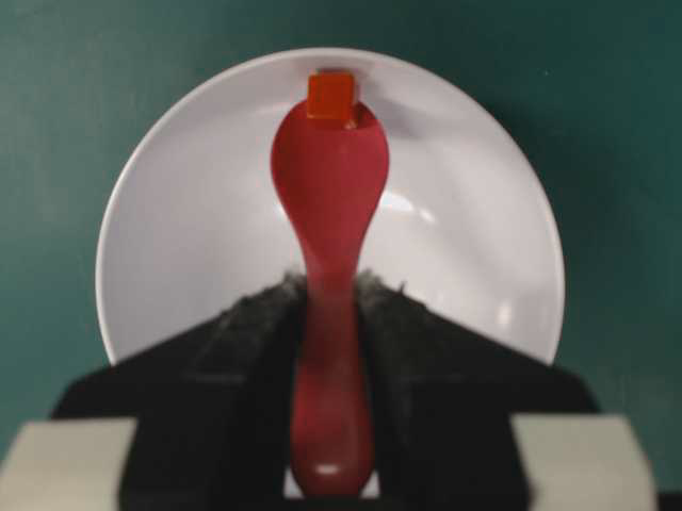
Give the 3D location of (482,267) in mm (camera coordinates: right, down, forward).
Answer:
(56, 1, 266)

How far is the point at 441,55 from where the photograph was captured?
28.6 centimetres

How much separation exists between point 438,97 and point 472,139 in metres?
0.02

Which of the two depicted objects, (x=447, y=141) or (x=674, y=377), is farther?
(x=674, y=377)

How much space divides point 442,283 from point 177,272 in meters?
0.10

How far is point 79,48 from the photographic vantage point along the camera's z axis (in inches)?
11.85

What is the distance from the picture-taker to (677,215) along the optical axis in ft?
0.92

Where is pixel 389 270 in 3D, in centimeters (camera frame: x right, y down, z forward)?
(2.2, 0.3, 28.7)

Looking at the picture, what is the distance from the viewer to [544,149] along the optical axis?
28.5 cm

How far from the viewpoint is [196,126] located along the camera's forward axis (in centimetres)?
24.7

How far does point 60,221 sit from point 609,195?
0.24m

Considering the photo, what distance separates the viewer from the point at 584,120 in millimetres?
283

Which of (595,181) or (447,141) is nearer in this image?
(447,141)

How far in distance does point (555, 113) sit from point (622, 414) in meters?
0.13

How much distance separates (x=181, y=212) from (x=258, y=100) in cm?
5.3

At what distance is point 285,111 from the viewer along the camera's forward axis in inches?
10.06

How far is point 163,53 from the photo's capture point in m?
0.30

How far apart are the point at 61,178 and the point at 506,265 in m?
0.20

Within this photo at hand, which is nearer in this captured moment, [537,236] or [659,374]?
[537,236]

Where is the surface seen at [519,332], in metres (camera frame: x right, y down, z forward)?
(0.065, 0.024, 0.245)

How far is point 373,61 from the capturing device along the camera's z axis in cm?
22.2
